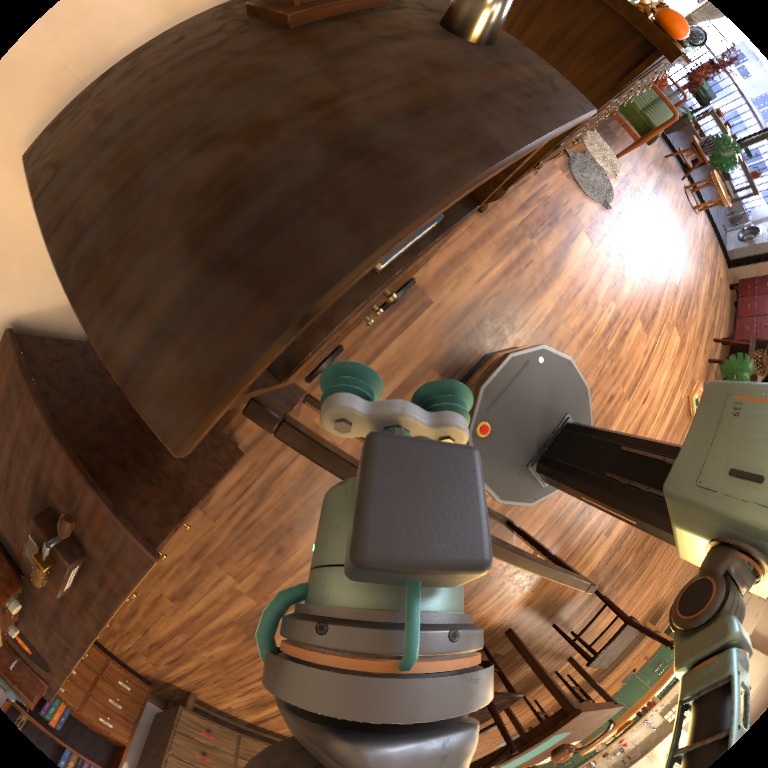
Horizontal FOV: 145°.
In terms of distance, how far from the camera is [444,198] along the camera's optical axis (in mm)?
158

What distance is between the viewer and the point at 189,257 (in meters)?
0.134

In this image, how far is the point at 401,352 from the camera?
42.44 inches

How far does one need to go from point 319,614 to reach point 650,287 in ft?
7.485

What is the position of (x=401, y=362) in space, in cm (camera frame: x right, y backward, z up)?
(6.3, -108.0, 7.7)

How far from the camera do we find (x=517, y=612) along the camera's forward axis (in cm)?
126.8

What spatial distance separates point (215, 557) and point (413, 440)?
1345 millimetres

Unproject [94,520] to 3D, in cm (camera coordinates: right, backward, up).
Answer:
(-40.7, -25.4, -19.2)

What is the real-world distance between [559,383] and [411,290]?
2.055ft

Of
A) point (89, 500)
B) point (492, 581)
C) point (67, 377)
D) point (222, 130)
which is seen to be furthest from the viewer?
point (492, 581)

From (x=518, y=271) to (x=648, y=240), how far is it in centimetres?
137.0

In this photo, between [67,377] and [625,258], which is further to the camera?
[625,258]

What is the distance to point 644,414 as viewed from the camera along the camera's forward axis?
1.369 meters

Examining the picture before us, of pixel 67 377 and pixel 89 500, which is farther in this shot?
pixel 67 377

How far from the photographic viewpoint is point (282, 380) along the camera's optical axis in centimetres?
42.8

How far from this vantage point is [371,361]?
41.74 inches

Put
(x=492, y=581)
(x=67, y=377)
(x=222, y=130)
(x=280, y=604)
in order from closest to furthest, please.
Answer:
(x=280, y=604) < (x=222, y=130) < (x=67, y=377) < (x=492, y=581)

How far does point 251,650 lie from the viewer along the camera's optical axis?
101.0 cm

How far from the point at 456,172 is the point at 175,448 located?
0.237 metres

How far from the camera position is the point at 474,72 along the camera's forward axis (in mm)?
158

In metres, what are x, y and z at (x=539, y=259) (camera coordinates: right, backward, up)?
(0.708, -1.175, 0.567)

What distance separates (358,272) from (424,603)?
5.87 inches

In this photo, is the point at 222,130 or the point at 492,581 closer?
the point at 222,130
